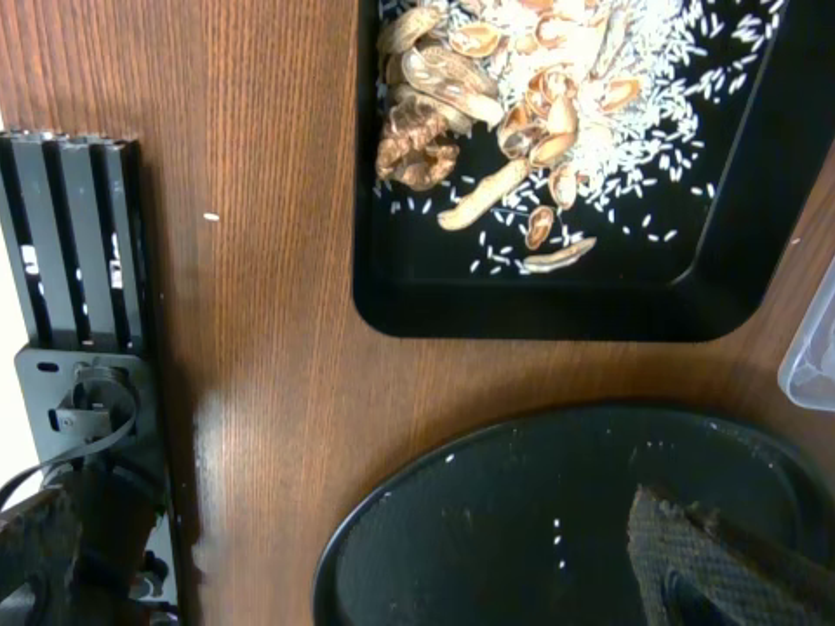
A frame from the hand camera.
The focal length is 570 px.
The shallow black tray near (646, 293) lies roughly twenty-five centimetres from the fingertips.
